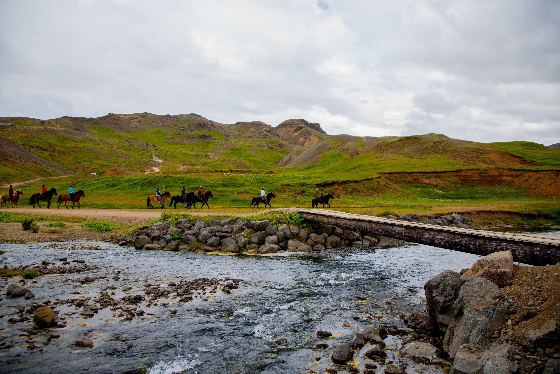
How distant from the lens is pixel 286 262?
57.9 feet

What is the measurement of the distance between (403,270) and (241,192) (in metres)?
35.1

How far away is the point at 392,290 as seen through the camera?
41.7 feet

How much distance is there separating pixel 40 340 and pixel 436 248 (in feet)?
79.5

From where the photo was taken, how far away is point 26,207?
122ft

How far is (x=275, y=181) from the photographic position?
2363 inches

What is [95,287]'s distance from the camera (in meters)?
12.1

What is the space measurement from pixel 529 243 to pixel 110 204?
41.8 metres

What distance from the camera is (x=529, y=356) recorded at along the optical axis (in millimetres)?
5578

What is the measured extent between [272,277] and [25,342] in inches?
367

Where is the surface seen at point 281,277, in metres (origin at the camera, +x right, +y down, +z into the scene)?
(0.07, 4.52, 14.34)

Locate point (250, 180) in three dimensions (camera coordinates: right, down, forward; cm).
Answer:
(-604, -139, 5884)

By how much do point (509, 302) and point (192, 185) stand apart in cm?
4894

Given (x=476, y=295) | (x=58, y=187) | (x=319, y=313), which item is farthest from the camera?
(x=58, y=187)

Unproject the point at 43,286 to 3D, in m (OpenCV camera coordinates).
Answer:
(-9.61, 4.03, 11.68)

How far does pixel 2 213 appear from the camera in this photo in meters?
27.5

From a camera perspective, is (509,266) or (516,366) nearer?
(516,366)

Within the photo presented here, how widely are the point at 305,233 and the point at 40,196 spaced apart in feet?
119

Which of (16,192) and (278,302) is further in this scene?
(16,192)

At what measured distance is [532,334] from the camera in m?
5.80

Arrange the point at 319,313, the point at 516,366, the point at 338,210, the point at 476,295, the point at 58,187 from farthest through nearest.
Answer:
the point at 58,187, the point at 338,210, the point at 319,313, the point at 476,295, the point at 516,366

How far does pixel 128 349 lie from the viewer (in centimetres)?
770

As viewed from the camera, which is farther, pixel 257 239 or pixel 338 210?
pixel 338 210
